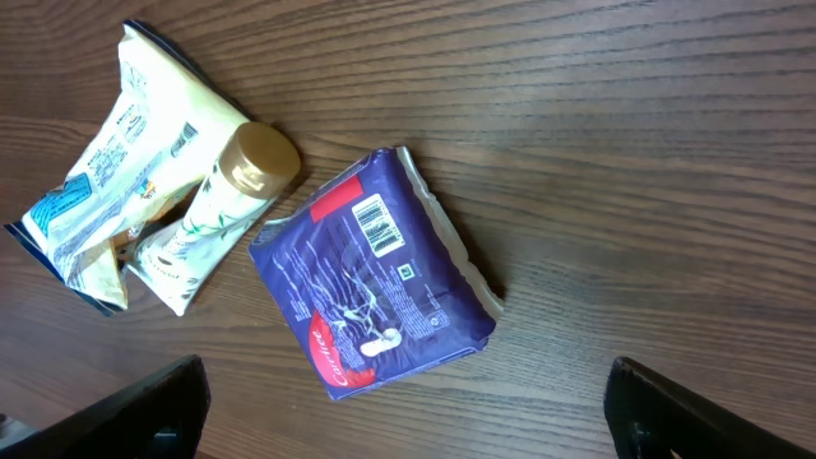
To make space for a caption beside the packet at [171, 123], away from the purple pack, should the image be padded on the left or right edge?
left

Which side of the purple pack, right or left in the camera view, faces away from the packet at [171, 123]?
right

